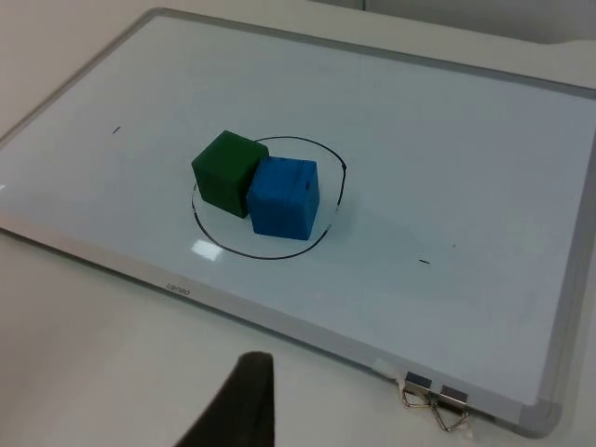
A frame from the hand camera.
(1) is the green cube located at (225, 171) nearer to camera compared to point (564, 92)
1. Yes
2. No
Solution: 1.
(2) Who's closer to the camera, point (433, 286) or point (90, 192)?
1. point (90, 192)
2. point (433, 286)
Solution: 2.
(3) Distance of point (32, 359) from the lens?
1. 0.904 m
2. 0.439 m
3. 0.213 m
Solution: 2.
(4) 0.27 m — is point (188, 300) closer than that to the camera?
1. No
2. Yes
Solution: 1.
(5) Estimate how far from the lens point (404, 338) is.
1. 0.423 m
2. 1.382 m
3. 0.765 m
4. 2.497 m
Solution: 1.
